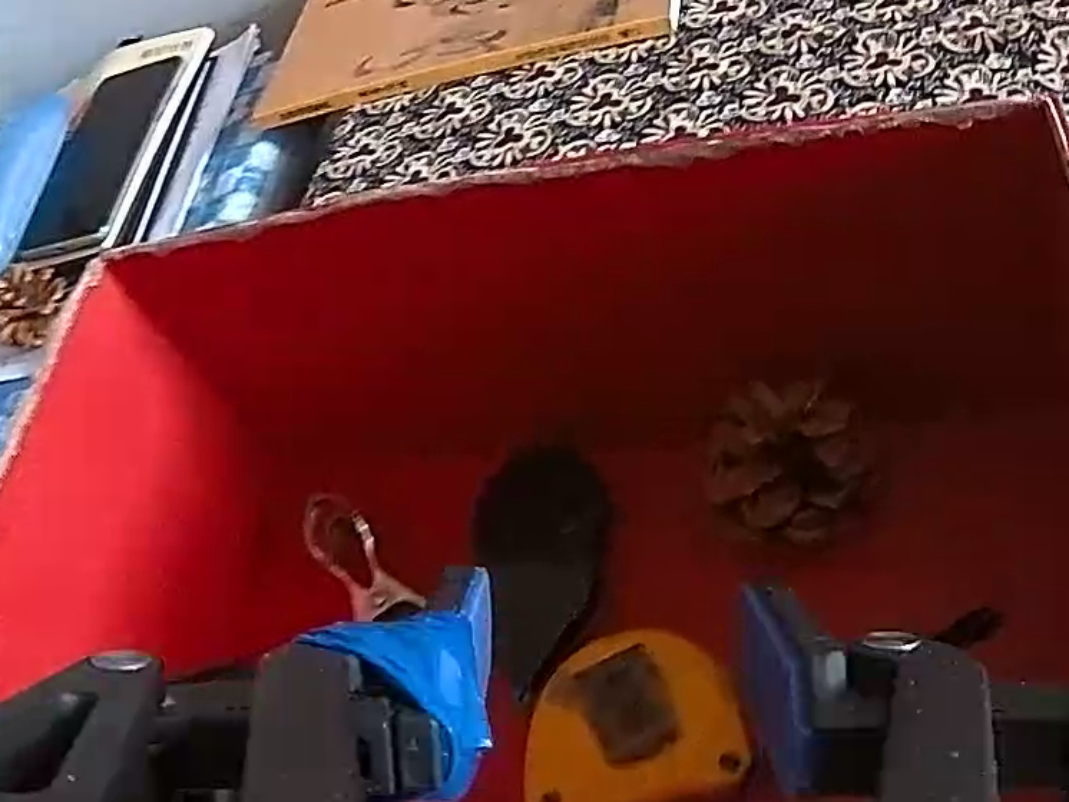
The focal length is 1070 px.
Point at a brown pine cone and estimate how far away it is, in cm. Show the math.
Position in the image: (787, 459)
Edge pixels: (707, 464), (870, 464)
Apparent size = 870 − 707 = 163 px
True size ≈ 4.7 cm
Distance = focal length × true size ÷ apparent size = 1070 × 4.7 ÷ 163 = 30.9 cm
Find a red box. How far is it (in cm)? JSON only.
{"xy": [366, 348], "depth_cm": 32.9}
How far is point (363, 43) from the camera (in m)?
0.585
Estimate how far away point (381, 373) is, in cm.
33.6
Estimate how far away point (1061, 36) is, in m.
0.427
